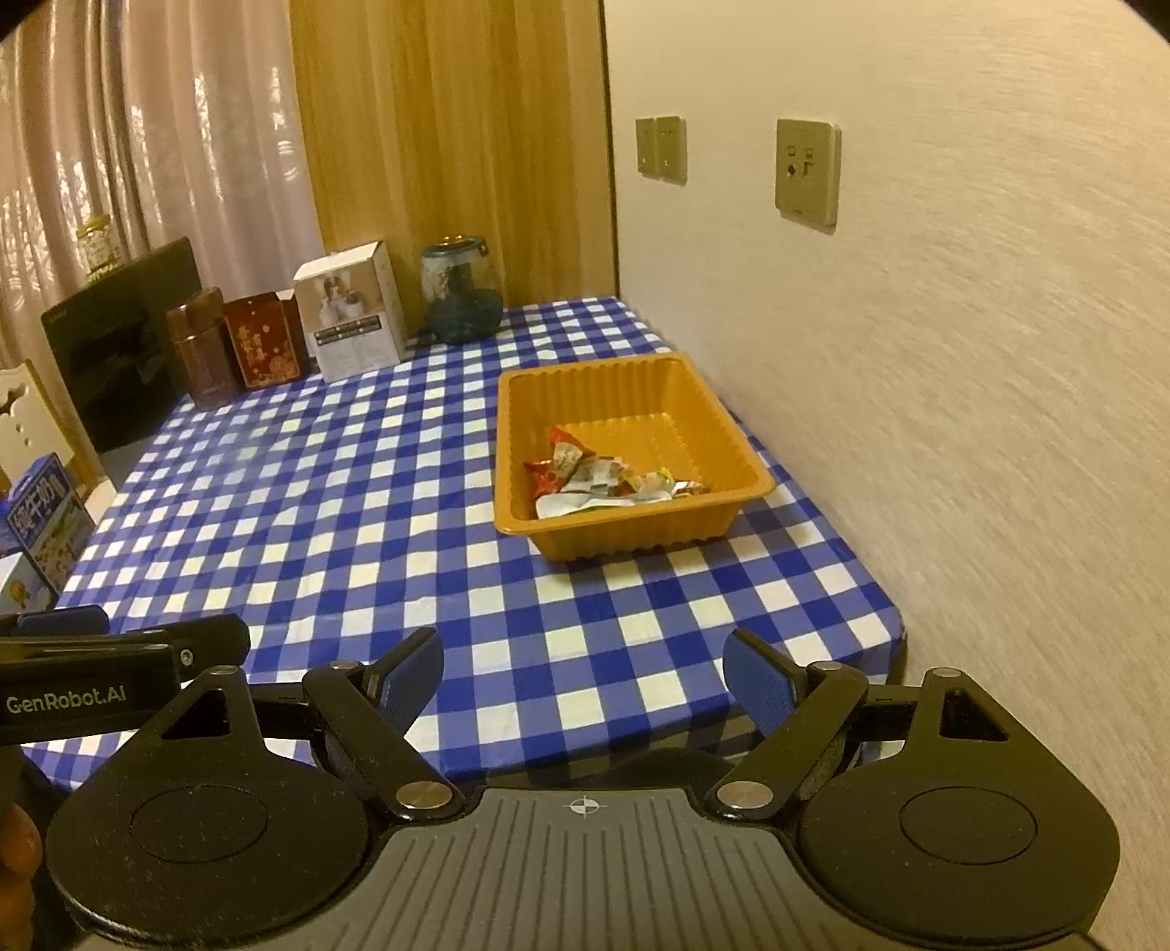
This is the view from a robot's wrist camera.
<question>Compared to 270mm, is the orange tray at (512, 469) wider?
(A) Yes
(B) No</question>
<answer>(B)</answer>
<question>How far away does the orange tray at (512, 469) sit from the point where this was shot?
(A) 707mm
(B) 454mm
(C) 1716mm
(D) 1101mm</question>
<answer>(B)</answer>
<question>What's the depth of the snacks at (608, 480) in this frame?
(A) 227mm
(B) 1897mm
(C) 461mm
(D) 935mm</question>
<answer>(C)</answer>
